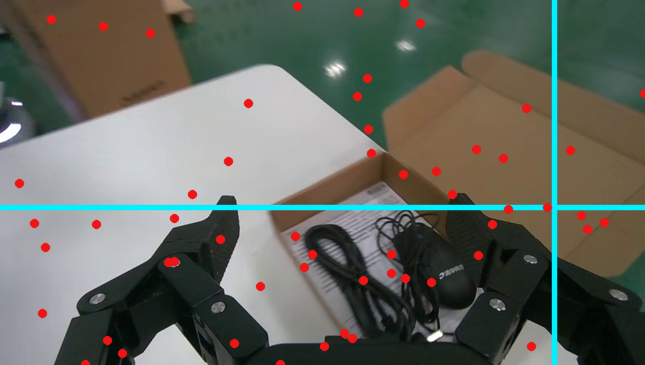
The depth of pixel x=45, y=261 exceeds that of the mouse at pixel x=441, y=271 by 11.0 cm.
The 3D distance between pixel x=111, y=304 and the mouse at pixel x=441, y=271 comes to 28.2 cm.
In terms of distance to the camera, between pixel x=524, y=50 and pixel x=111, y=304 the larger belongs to pixel x=524, y=50.
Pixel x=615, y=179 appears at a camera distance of 30.1 cm.
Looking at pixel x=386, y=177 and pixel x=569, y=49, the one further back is pixel x=569, y=49.
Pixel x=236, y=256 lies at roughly 39.1 cm from the camera.
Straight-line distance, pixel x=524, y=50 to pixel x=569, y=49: 24.4 cm.
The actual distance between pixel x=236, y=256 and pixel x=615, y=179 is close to 39.2 cm.
